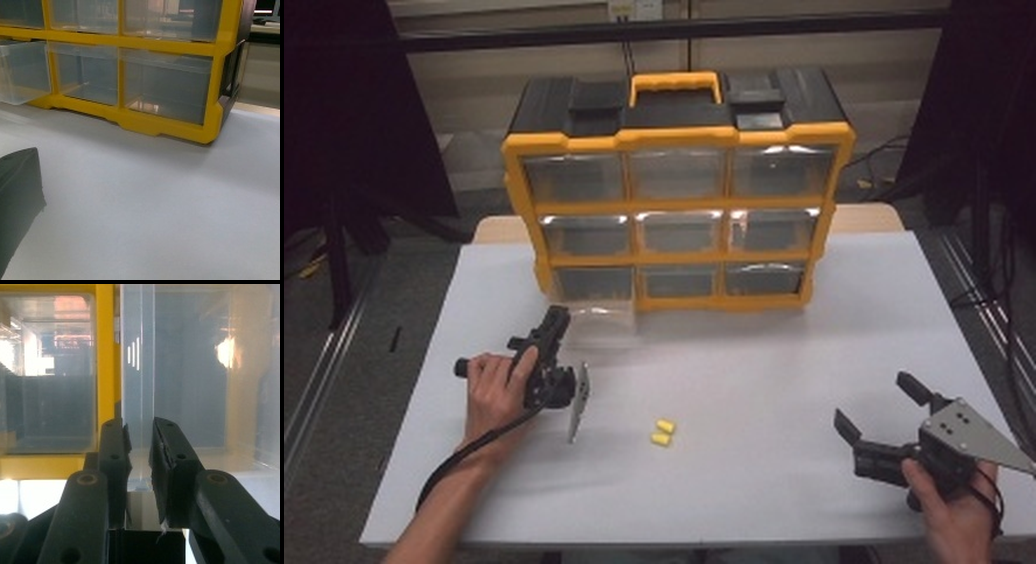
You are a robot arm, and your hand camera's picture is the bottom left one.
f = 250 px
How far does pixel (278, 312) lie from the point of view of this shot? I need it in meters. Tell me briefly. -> In this image, the depth of pixel (278, 312) is roughly 0.164 m.
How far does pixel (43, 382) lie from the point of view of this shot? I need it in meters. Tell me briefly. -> The distance between the lens and pixel (43, 382) is 0.179 m.
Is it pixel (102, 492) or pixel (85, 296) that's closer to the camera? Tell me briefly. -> Measured from the camera, the closer of pixel (102, 492) and pixel (85, 296) is pixel (102, 492).
